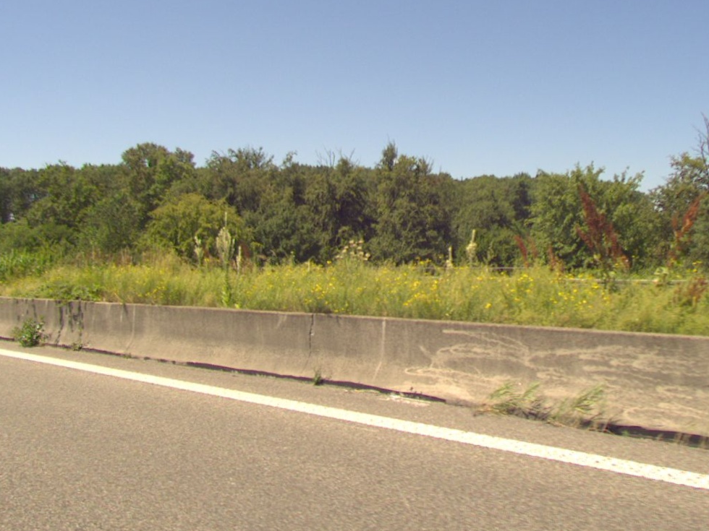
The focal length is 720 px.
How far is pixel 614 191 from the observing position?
32986mm

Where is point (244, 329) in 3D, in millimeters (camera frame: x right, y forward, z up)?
(-1454, 9597, -824)

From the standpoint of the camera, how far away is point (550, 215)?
107 ft

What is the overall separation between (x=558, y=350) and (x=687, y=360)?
115 cm

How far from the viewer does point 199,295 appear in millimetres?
11138

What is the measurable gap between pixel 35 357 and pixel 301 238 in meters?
57.1

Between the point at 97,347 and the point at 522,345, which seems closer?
the point at 522,345

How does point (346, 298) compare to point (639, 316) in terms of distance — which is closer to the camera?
point (639, 316)

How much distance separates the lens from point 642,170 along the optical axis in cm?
3202

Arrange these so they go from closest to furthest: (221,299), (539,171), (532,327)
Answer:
(532,327) < (221,299) < (539,171)

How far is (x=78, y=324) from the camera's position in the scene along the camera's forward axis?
12428 mm

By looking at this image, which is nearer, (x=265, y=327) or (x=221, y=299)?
(x=265, y=327)

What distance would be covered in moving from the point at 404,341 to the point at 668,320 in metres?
2.75

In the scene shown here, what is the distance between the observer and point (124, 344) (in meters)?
11.3

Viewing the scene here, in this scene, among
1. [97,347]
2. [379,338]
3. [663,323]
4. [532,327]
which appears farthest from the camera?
[97,347]

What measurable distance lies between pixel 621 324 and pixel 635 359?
1.64ft

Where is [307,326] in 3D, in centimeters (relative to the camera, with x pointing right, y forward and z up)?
(-56, 880, -72)

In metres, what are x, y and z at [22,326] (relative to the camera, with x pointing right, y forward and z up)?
(-6.25, 13.83, -1.12)

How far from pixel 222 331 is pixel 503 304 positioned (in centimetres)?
406

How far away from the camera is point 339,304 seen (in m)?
8.67

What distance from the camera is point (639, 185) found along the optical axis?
32901 millimetres

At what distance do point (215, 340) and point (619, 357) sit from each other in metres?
5.61

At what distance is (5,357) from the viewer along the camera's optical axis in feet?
36.8
